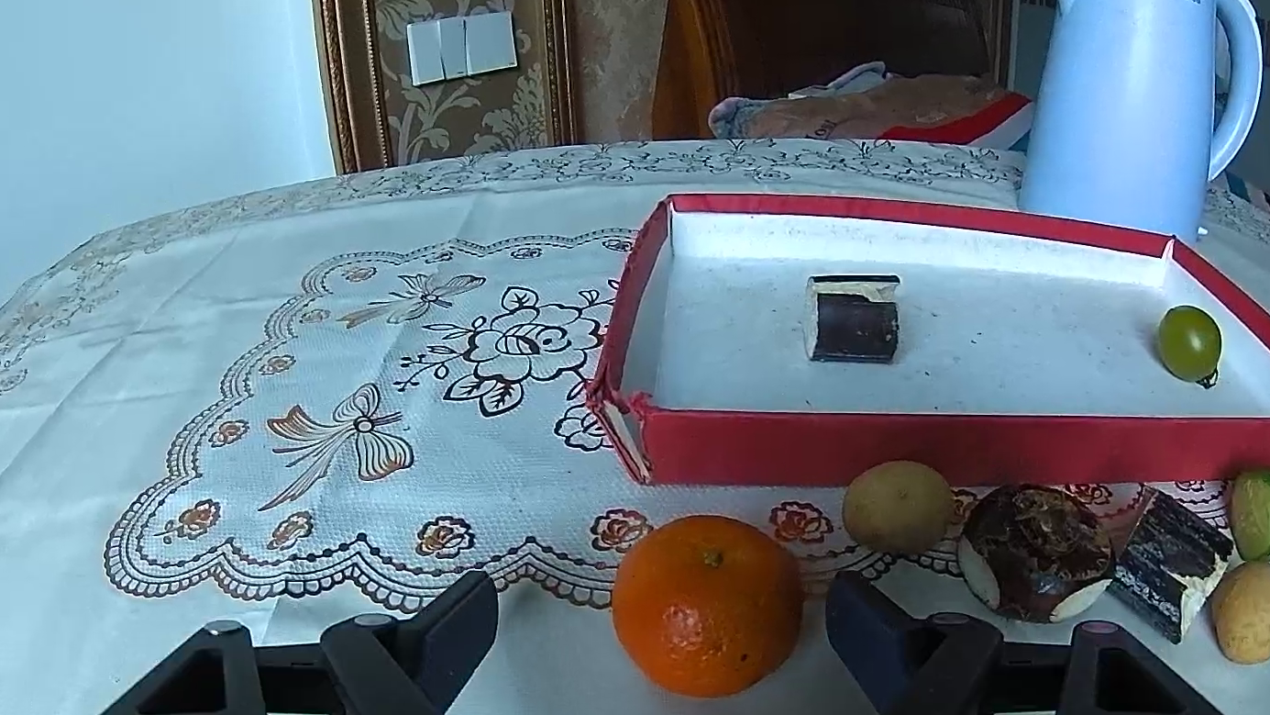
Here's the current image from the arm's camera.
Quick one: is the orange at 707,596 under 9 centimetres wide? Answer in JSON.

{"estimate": true}

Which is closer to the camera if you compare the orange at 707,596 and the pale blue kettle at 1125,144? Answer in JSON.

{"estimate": "orange"}

